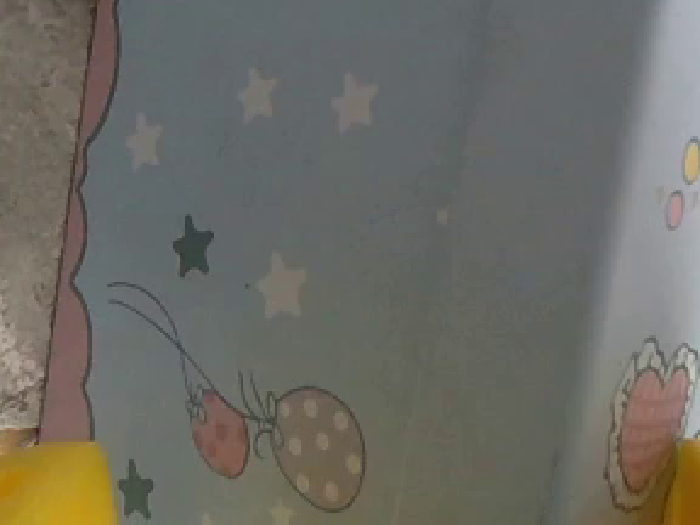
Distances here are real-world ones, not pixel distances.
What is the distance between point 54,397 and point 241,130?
4.9 cm

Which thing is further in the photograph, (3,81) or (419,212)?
(3,81)

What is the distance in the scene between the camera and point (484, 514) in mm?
79

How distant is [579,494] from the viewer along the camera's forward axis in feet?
0.25

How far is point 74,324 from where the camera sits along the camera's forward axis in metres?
0.12

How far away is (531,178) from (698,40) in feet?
0.05

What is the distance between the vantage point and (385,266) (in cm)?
8.3

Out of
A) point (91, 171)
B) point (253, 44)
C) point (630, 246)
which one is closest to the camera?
point (630, 246)

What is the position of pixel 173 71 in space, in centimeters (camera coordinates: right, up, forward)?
(-1.9, 2.0, 10.0)

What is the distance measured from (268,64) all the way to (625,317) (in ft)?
0.13

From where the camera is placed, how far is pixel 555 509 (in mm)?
75

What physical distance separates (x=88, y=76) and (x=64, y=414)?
4.1cm

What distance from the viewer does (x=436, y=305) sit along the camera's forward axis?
0.260 feet

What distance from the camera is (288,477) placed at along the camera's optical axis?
92 mm

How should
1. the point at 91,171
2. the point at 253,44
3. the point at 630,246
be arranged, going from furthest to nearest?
1. the point at 91,171
2. the point at 253,44
3. the point at 630,246

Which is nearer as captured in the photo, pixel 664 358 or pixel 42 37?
pixel 664 358

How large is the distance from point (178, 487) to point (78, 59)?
52 mm

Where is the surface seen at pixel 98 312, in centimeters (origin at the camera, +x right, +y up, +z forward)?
(-2.9, -0.6, 11.3)

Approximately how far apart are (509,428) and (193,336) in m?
0.04

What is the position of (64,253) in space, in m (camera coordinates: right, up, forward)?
(-0.035, 0.001, 0.118)

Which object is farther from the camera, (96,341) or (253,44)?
(96,341)

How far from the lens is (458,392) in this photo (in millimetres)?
79

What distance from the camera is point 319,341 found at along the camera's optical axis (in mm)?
89
